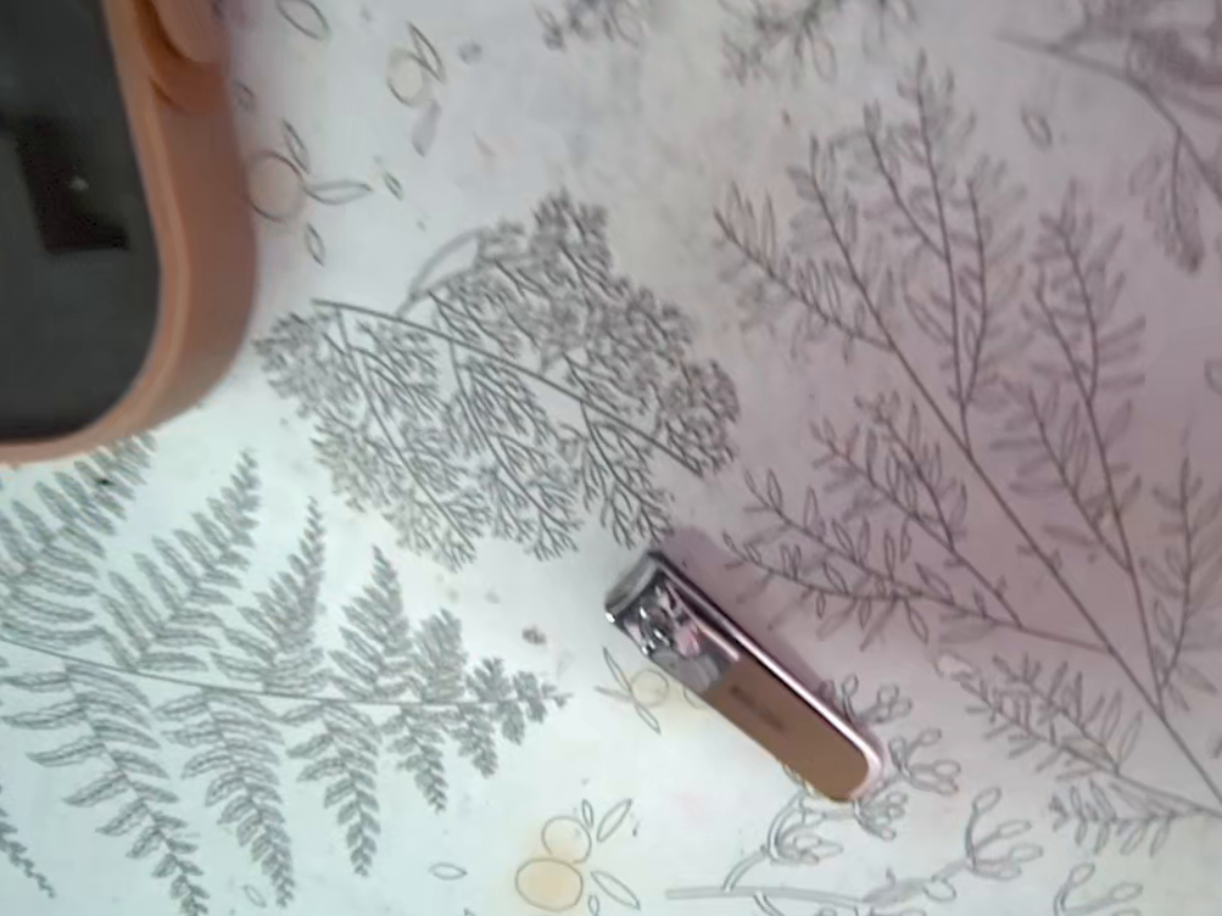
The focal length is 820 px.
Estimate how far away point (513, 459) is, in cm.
13.6
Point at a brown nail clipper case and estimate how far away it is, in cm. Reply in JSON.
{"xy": [7, 355], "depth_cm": 12.0}
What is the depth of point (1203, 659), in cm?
14.2
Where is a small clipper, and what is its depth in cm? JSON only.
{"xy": [657, 603], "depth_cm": 13.2}
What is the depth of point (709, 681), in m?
0.135
